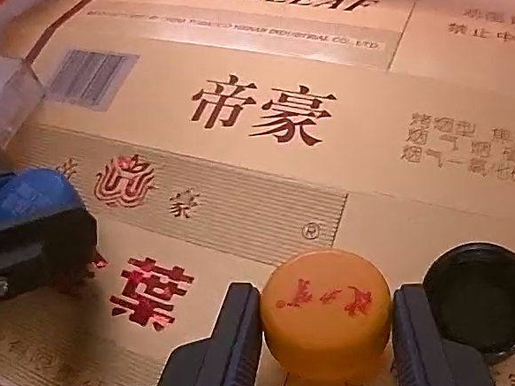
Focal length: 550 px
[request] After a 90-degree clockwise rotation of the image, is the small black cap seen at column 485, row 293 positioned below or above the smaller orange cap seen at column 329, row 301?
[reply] below
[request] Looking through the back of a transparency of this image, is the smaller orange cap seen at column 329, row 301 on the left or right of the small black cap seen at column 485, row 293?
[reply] right
